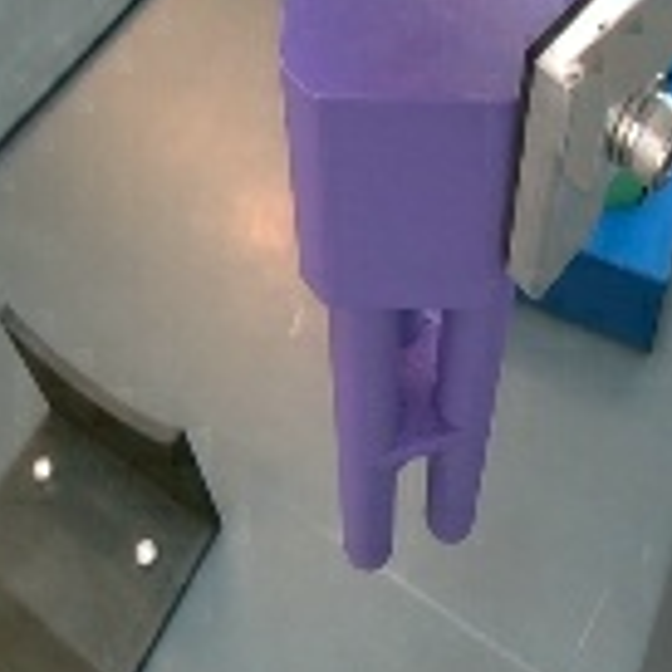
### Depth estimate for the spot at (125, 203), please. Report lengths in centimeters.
53.1 cm

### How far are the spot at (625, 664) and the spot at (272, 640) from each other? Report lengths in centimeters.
16.8 cm

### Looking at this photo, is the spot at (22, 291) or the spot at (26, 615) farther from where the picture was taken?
The spot at (22, 291)

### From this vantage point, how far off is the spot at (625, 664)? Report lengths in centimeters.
35.5 cm

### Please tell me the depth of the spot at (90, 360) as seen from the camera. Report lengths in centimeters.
47.6 cm

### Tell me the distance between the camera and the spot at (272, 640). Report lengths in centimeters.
38.4 cm

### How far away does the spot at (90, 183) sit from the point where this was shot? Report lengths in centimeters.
54.4 cm

